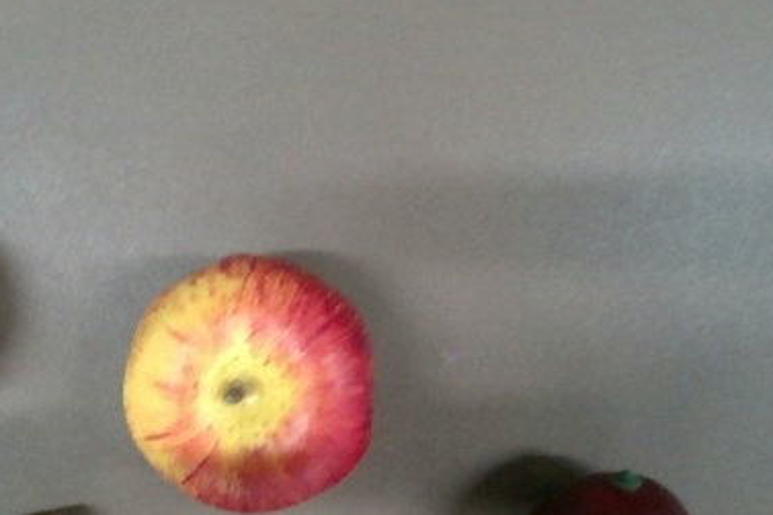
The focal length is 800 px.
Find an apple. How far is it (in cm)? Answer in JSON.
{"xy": [251, 355], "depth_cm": 21.0}
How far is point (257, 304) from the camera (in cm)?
20.9
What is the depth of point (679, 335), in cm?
27.2
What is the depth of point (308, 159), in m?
0.267
